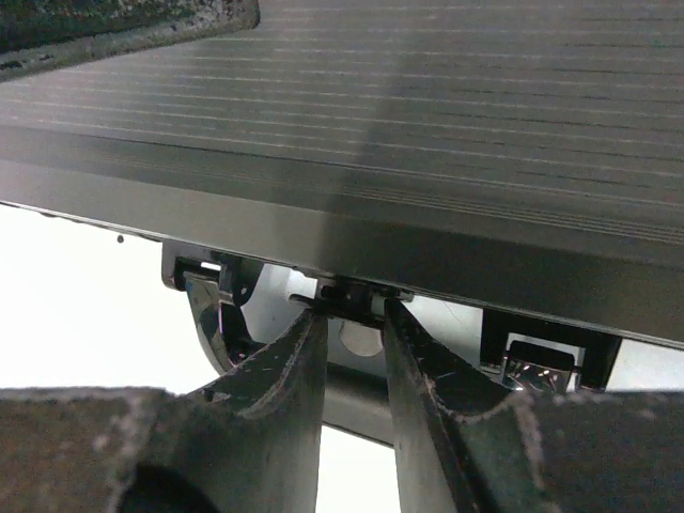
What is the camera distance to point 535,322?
0.124 metres

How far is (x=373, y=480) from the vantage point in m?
0.181

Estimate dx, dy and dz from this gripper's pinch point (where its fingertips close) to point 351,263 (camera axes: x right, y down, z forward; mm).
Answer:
(-2, -16, -49)

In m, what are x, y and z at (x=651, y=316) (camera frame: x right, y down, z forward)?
(0.054, 0.011, 0.078)

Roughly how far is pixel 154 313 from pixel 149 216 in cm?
12.7

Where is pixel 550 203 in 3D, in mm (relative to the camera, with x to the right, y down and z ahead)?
(37, -9, 81)

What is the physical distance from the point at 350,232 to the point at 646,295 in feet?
0.182

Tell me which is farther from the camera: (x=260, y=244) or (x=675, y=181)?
(x=260, y=244)

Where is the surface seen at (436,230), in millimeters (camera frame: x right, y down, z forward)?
(18, -5, 88)

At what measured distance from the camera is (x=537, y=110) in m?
0.080

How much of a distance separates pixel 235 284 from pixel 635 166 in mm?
130

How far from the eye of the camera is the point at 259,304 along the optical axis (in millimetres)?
210

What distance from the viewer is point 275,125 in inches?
4.00

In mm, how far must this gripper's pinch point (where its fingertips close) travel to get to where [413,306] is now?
42

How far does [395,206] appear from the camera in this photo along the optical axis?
0.301 feet

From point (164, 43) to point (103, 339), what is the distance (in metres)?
0.197

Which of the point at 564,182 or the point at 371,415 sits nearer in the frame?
the point at 564,182

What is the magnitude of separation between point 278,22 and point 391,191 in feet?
0.153

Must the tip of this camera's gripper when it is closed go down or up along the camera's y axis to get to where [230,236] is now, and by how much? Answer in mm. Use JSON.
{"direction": "up", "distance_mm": 22}

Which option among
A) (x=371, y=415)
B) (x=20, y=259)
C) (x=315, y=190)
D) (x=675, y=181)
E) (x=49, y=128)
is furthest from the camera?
(x=20, y=259)

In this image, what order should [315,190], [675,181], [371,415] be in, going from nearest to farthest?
[675,181] < [315,190] < [371,415]

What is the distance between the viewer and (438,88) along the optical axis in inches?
3.44

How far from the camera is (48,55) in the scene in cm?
7.6

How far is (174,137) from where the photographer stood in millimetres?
112

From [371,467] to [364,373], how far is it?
4.2 cm

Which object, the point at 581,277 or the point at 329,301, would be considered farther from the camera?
the point at 329,301

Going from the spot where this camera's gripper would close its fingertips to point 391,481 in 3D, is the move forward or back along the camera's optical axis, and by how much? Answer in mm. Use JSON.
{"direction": "forward", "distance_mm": 30}
